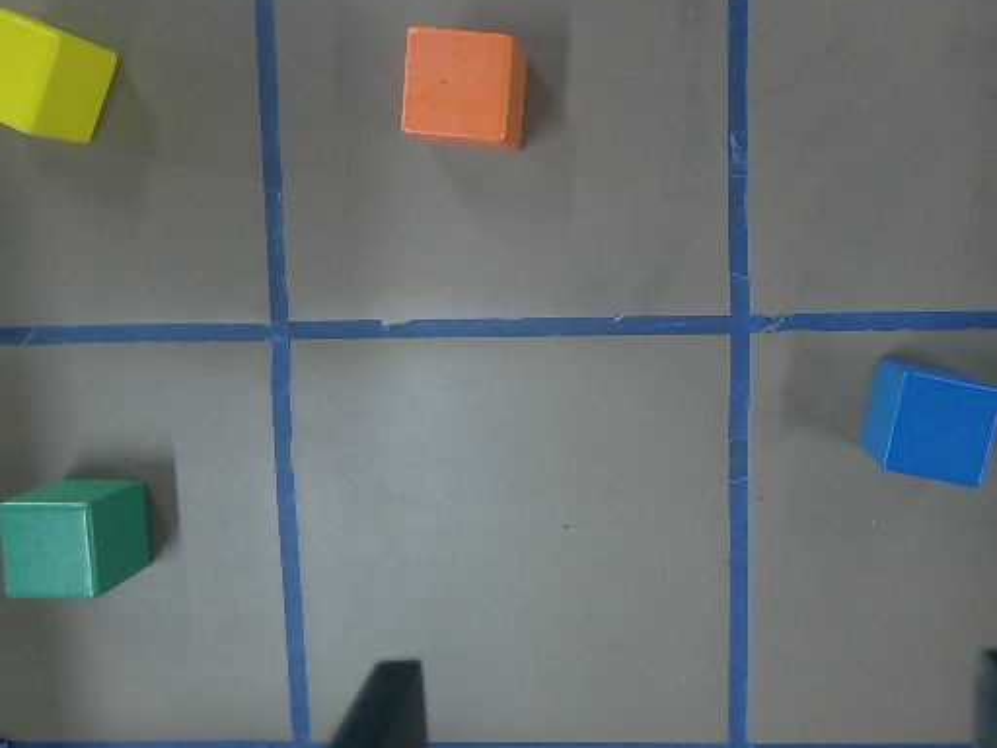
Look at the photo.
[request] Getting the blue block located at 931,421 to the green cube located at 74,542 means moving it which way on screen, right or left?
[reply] Left.
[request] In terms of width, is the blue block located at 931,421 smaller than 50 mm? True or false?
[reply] False.
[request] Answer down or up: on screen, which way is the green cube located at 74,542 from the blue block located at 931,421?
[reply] Down.
